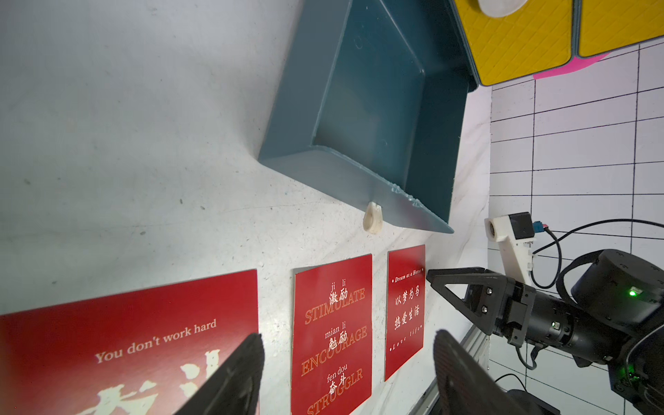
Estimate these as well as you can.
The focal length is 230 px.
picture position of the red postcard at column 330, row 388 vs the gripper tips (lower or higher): Lower.
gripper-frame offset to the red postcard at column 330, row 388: Left: 0.4 in, down: 5.4 in, forward: 2.1 in.
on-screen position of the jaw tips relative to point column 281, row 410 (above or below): Above.
